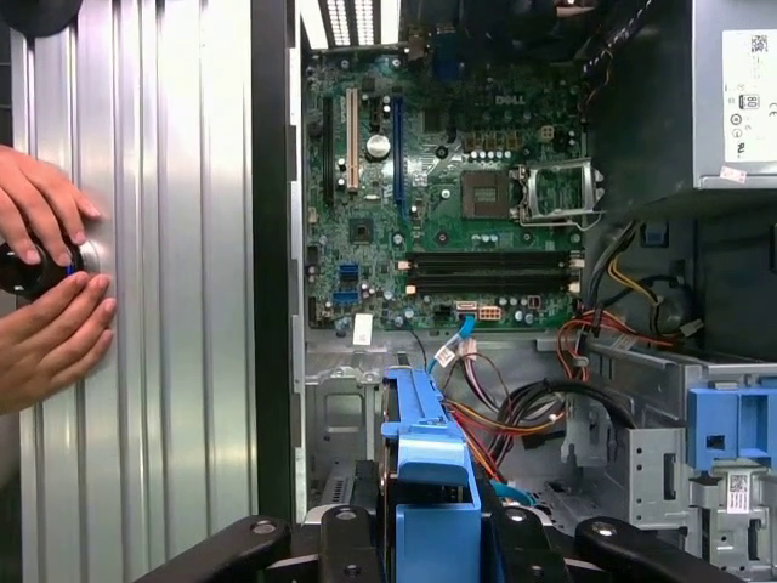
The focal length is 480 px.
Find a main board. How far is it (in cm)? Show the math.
Position in the image: (421, 148)
Edge pixels: (445, 66), (445, 328)
Span in the image = 328 − 66 = 262 px
Physical span ≈ 22.9 cm
Depth = focal length × physical span ÷ span in the image = 480 × 22.9 ÷ 262 = 42.0 cm
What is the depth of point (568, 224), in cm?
40.9
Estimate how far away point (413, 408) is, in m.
0.17
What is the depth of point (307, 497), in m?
0.41
